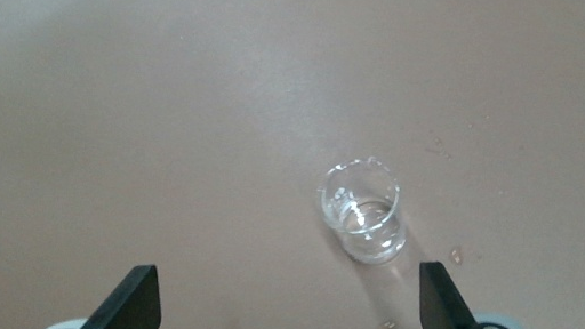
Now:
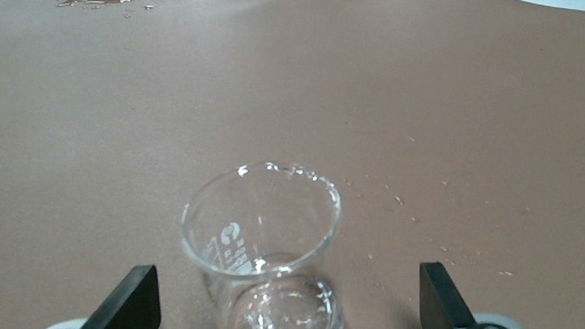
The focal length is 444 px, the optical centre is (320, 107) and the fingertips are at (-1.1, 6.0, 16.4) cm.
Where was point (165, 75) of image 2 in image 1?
[254, 34]
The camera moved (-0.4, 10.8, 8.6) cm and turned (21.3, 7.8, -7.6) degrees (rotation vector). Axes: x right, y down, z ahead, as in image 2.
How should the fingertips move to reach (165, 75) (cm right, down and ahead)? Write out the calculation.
Same point in image 1: (254, 34)
Lens distortion: small
With the camera's turn undone = (254, 34) rotated by (-21.3, -7.8, 7.6) degrees = (189, 188)
Disparity in y = 188 - 75 = 113 px
Pixels from centre = 188 - 107 = 81 px
Depth = (focal length * move down - pixels from centre * move ahead) / disparity = (444 * 10.8 - 81 * 8.6) / 113 = (4795.2 - 696.6) / 113 = 4098.6 / 113 = 36.3 cm
Right of the camera = (x - centre x) * depth / focal length = (165 - 320) * 36.3 / 444 = -12.7 cm
Down from the camera = (y - centre y) * depth / focal length = (75 - 107) * 36.3 / 444 = -2.6 cm
Offset = (right, down, depth) - fingertips = (-12.7, -2.6, 36.3) - (-1.1, 6.0, 16.4) = (-11.6, -8.6, 19.9) cm
If I closed now, would that point be between the fingertips? no
